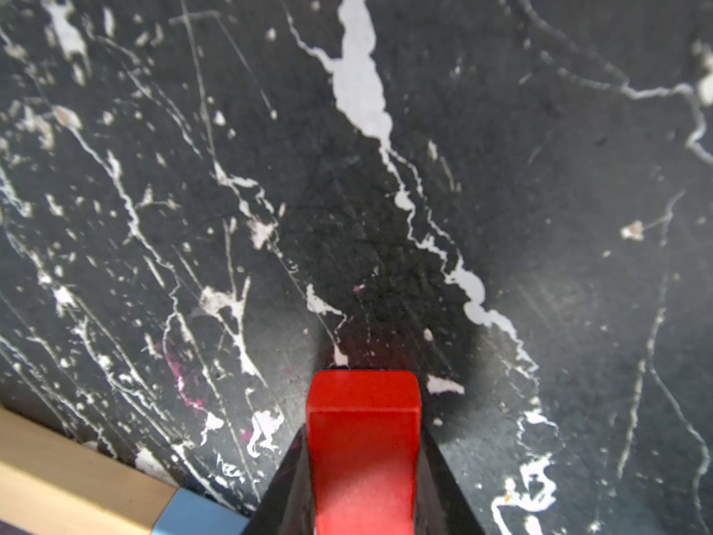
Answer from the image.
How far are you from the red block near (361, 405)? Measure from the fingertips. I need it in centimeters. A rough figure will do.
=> Looks like 3 centimeters.
